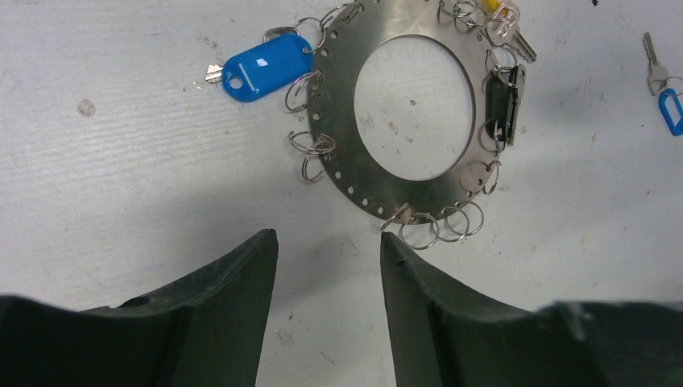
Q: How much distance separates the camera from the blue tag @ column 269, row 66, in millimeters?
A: 172
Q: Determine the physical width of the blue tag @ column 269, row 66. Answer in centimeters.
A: 2.2
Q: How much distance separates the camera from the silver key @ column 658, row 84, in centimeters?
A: 30.3
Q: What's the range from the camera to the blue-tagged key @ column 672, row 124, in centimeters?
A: 31.2
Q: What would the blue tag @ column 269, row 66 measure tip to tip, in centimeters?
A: 4.9
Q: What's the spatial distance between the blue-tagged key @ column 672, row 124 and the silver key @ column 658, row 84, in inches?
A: 1.6
